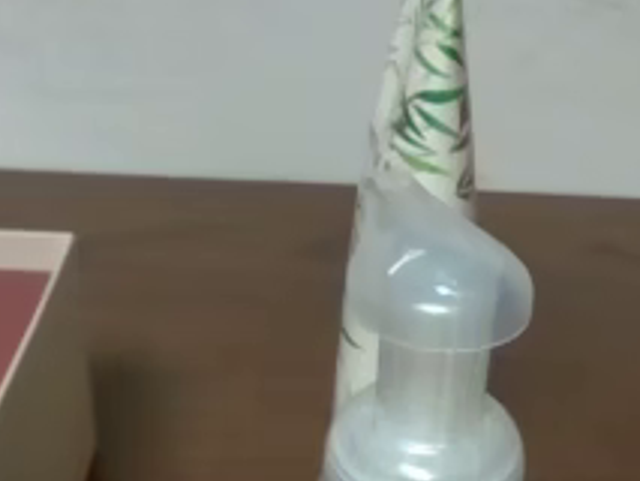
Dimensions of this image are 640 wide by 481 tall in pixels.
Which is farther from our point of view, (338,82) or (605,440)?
(338,82)

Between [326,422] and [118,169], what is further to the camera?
[118,169]

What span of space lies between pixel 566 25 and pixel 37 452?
0.400m

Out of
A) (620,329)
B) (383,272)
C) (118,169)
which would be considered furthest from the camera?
(118,169)

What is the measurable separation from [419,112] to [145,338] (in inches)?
9.58

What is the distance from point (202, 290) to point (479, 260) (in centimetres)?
33.9

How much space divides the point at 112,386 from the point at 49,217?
0.175m

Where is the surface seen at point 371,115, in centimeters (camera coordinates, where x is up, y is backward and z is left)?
(7.5, -60.0, -3.3)

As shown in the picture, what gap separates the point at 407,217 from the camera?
19.1 centimetres

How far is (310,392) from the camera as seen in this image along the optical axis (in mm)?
426

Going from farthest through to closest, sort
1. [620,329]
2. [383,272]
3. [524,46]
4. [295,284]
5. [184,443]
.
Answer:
[524,46] → [295,284] → [620,329] → [184,443] → [383,272]

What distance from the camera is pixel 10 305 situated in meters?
0.350

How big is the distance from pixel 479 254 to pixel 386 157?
0.309ft

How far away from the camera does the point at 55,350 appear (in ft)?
1.041

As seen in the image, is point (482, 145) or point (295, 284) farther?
point (482, 145)

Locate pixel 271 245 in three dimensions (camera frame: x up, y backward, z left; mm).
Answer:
(-3, -548, 24)

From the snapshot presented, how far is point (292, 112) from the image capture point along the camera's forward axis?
601 mm

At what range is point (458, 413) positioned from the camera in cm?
18.0

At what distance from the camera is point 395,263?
0.175m

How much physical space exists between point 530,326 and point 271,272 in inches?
5.44

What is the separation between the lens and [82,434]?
356mm

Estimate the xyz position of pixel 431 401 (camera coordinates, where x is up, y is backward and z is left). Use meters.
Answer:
(-0.030, -0.179, -0.021)

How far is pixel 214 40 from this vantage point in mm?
583
